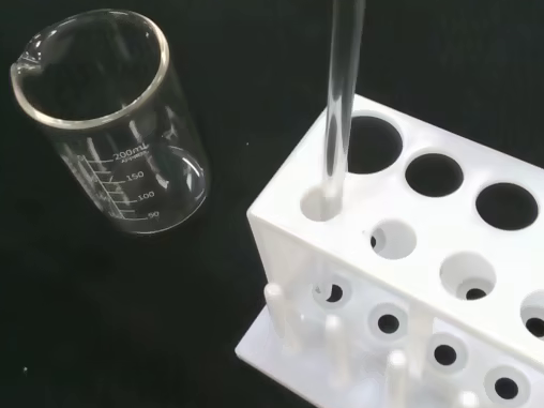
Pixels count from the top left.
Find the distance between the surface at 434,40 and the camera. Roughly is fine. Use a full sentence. The z-distance from the camera to the surface at 434,40 is 40 centimeters.
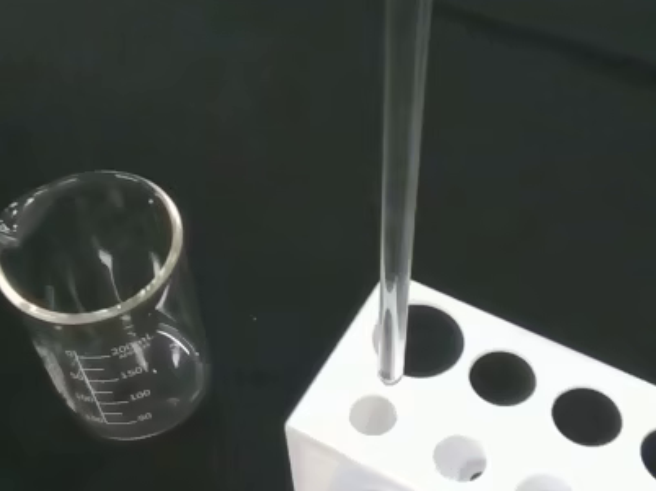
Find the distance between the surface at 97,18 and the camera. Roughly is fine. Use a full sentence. The z-distance from the camera to the surface at 97,18 is 59 centimeters.
